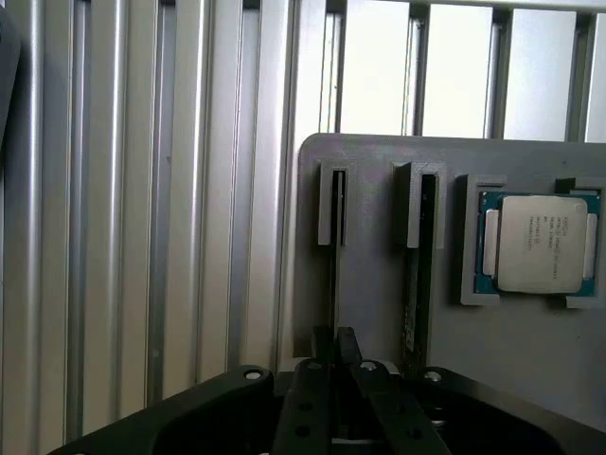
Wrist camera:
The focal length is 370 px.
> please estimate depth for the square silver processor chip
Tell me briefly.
Measured from the camera, the square silver processor chip is 6 in away.
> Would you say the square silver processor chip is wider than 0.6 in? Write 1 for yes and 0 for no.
1
